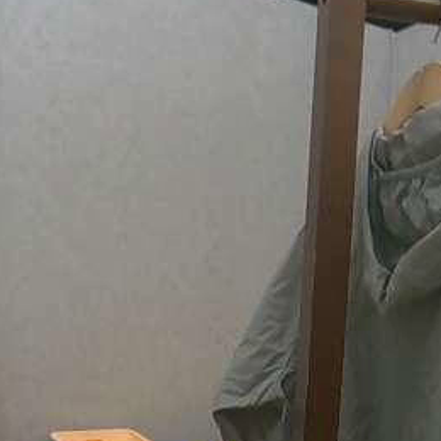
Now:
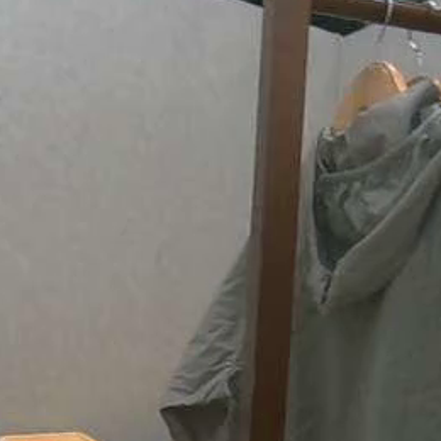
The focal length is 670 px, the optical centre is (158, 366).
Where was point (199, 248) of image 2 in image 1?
[249, 247]
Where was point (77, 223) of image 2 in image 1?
[128, 223]
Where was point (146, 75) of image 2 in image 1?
[197, 76]
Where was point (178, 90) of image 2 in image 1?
[229, 90]
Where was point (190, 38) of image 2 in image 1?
[241, 38]
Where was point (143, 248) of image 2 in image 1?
[193, 248]
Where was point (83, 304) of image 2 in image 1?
[134, 303]
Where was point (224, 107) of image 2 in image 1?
[275, 106]
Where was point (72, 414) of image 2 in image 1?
[122, 412]
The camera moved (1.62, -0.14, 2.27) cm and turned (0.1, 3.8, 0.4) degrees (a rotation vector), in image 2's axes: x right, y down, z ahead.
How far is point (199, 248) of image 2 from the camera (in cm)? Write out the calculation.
Match in image 1: (249, 247)
Lens distortion: small
With the camera's turn undone = (249, 247) rotated by (-0.1, -3.8, -0.4) degrees = (203, 249)
Parallax in x = 203 - 199 = 4 px, too small to triangulate
Depth ~ 234.6 cm
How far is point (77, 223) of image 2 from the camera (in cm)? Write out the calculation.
Match in image 1: (128, 223)
Lens distortion: small
With the camera's turn undone = (128, 223) rotated by (-0.1, -3.8, -0.4) degrees = (82, 224)
Parallax in x = 82 - 77 = 5 px, too small to triangulate
Depth ~ 212.0 cm
